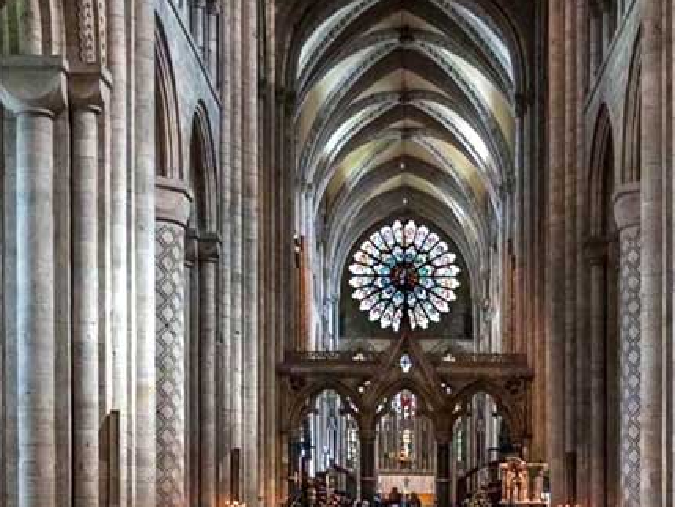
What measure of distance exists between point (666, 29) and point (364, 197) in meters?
52.0

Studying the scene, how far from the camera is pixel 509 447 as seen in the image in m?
47.8

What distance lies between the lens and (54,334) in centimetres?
2144

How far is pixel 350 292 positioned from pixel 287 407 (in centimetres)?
3092

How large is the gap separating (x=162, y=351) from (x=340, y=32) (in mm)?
22394

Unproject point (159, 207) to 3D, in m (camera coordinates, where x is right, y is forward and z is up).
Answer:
(-3.06, 31.92, 0.80)

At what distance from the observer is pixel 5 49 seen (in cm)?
2189

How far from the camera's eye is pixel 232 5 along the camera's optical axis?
131 feet

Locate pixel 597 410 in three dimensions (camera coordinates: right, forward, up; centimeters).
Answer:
(527, 3723, -318)

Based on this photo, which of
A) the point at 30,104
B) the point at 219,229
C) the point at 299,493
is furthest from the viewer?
the point at 299,493

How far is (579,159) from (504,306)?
68.2 ft

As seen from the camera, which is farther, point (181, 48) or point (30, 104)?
point (181, 48)

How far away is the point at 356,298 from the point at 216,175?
127 ft

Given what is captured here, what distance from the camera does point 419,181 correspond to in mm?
76724

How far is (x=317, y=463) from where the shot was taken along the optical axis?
217 feet

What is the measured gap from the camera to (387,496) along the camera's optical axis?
5452 cm

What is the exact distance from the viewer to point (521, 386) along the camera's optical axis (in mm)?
45865

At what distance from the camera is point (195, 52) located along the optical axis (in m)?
35.5

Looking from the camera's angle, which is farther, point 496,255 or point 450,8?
point 496,255

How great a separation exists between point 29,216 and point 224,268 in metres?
17.4

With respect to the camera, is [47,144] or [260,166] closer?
[47,144]

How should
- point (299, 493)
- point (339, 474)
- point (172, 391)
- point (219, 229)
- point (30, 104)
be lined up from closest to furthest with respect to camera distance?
1. point (30, 104)
2. point (172, 391)
3. point (219, 229)
4. point (299, 493)
5. point (339, 474)

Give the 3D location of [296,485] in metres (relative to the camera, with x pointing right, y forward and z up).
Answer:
(-1.10, 49.81, -6.26)
